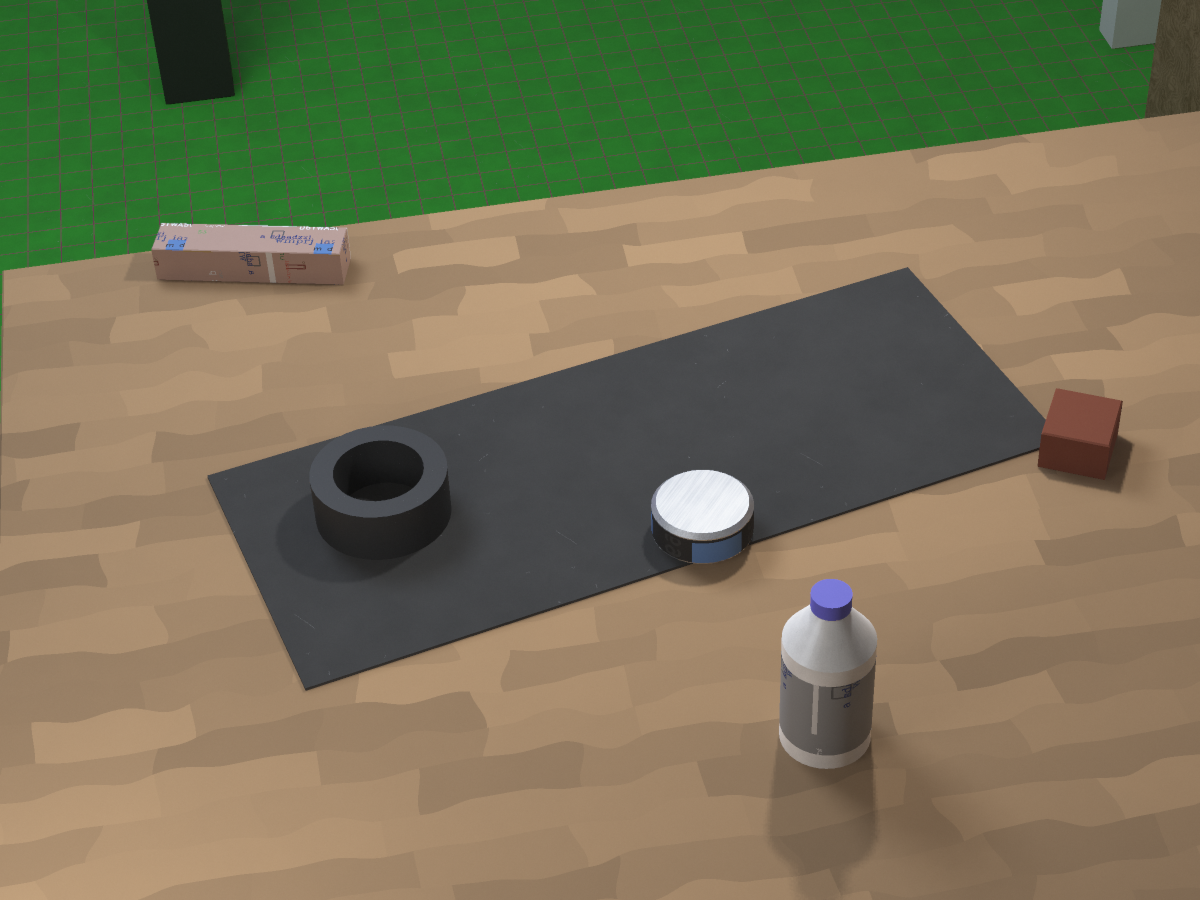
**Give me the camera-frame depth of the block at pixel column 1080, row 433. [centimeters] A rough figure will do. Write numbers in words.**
One hundred ninety-six centimetres

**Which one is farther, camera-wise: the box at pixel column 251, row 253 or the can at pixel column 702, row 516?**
The box

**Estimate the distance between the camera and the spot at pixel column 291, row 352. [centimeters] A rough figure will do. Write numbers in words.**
Two hundred fourteen centimetres

